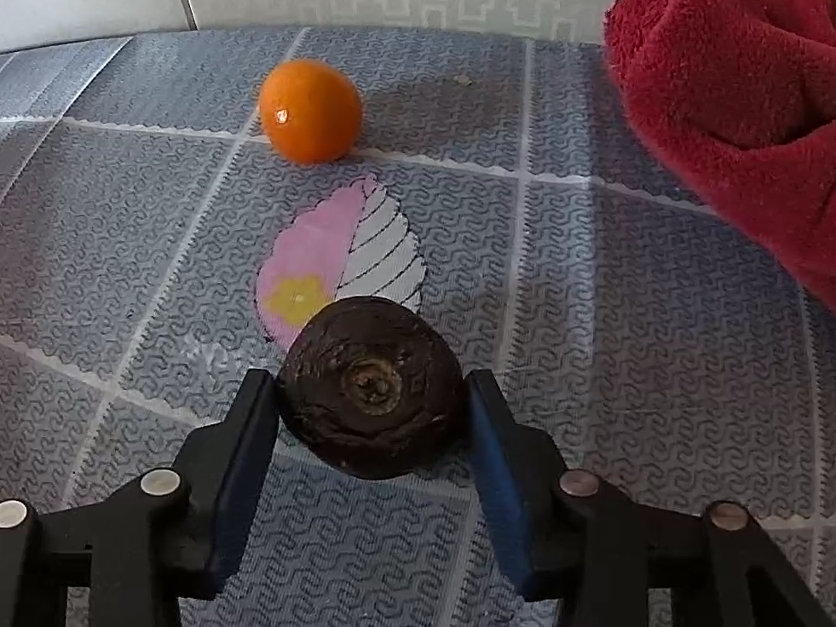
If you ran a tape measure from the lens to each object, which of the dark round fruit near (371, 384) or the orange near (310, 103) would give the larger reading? the orange
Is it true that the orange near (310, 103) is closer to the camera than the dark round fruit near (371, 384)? no
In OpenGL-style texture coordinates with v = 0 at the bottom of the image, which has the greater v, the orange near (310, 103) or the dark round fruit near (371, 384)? the orange
